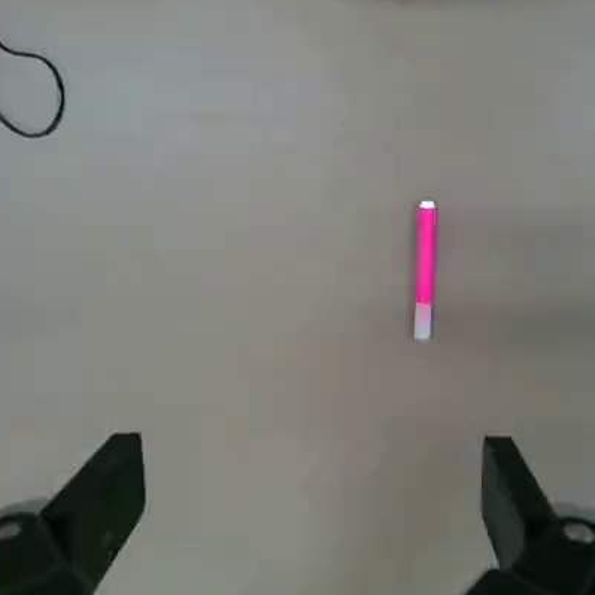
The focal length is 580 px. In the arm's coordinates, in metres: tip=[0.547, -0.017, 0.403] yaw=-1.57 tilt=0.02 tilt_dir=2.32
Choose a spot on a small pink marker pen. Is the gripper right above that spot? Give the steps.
Small pink marker pen: at (425, 211)
Spot straight below the gripper: (352, 251)
Error right in the image ≈ 0.068 m
Error up in the image ≈ 0.039 m
Image right, in the arm's axes = (cos(yaw), sin(yaw)) = (cos(-1.57), sin(-1.57)) = (0.001, -1.000)
Image up, in the arm's axes = (-sin(yaw), cos(yaw)) = (1.000, 0.001)
Move = error right × image right + error up × image up = 0.068 × (0.001, -1.000) + 0.039 × (1.000, 0.001) = (0.039, -0.068) m
Target = tip + move = (0.547, -0.017) + (0.039, -0.068) = (0.586, -0.085) m
Distance to move = √(0.039² + (-0.068)²) = 0.078 m
Lined up (within 0.02 m)? 0.078 ≥ 0.02, so no
